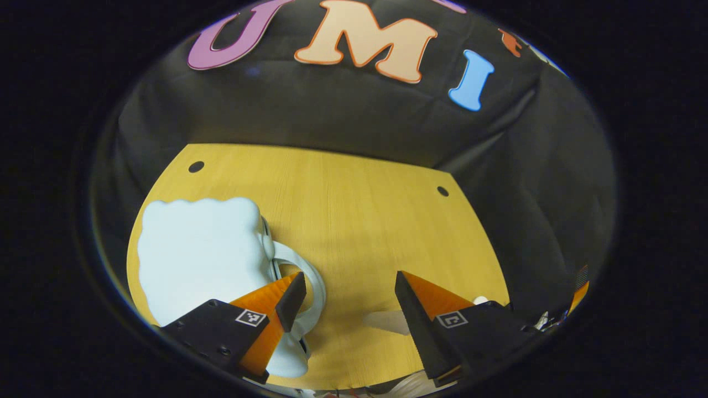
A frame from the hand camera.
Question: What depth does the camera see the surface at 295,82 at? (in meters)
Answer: 0.326

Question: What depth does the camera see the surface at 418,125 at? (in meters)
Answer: 0.487

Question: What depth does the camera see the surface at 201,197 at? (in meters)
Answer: 0.321

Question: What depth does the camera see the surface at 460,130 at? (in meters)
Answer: 0.511

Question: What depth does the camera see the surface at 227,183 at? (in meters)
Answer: 0.373

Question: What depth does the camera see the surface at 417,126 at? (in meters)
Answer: 0.492

